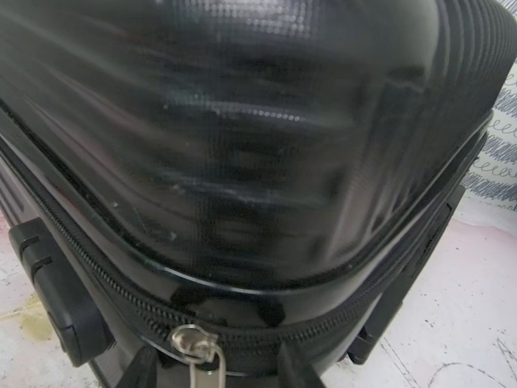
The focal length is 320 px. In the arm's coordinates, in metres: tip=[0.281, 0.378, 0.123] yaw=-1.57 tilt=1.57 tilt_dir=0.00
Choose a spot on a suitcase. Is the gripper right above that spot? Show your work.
Suitcase: at (227, 80)
Spot straight below the gripper: (214, 361)
Gap right in the image ≈ -0.005 m (measured parallel to the ground, though from here the point appears right of the landing spot)
Gap up in the image ≈ 0.006 m
Image right, in the arm's axes = (cos(yaw), sin(yaw)) = (cos(-1.57), sin(-1.57)) = (0.001, -1.000)
Image up, in the arm's axes = (-sin(yaw), cos(yaw)) = (1.000, 0.001)
Move = gap right × image right + gap up × image up = -0.005 × (0.001, -1.000) + 0.006 × (1.000, 0.001) = (0.006, 0.005) m
New position = tip + move = (0.281, 0.378) + (0.006, 0.005) = (0.287, 0.383) m
Distance to move = √(0.006² + 0.005²) = 0.008 m
Lined up (within 0.02 m)? 0.008 < 0.02, so yes
